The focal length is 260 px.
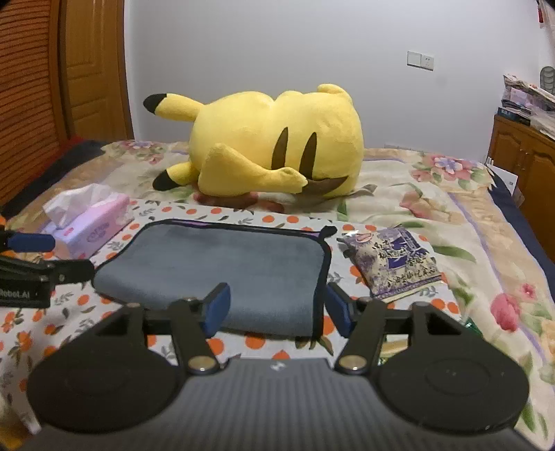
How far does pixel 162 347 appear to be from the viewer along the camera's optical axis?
22.6 cm

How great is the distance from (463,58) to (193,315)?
183.4 cm

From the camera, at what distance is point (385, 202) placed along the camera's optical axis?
21.44 inches

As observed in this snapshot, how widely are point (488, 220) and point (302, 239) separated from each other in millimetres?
495

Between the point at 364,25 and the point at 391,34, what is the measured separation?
0.163 m

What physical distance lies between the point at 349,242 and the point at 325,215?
0.163 metres

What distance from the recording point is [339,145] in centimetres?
46.3

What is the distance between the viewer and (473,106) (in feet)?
3.785

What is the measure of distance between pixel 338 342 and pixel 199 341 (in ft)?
0.723

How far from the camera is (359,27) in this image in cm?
109.5

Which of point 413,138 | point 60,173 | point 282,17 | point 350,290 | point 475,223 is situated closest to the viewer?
point 350,290

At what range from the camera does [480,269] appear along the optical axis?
0.346 meters

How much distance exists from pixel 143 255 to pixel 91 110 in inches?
62.14

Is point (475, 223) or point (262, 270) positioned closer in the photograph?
point (262, 270)

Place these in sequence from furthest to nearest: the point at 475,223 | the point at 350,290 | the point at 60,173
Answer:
the point at 60,173 → the point at 475,223 → the point at 350,290

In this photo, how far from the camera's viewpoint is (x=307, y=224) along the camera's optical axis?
439 mm

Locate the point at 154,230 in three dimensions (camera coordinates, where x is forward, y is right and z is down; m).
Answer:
(0.400, -0.211, 0.006)

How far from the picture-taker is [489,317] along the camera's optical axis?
10.25 inches

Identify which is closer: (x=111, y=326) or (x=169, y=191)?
(x=111, y=326)

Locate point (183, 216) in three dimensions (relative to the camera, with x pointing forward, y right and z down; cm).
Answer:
(45.8, -17.7, -1.9)

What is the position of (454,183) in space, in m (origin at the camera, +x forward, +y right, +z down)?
(0.637, 0.534, -0.132)

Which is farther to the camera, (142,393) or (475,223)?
(475,223)

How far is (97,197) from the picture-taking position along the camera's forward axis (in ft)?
1.247
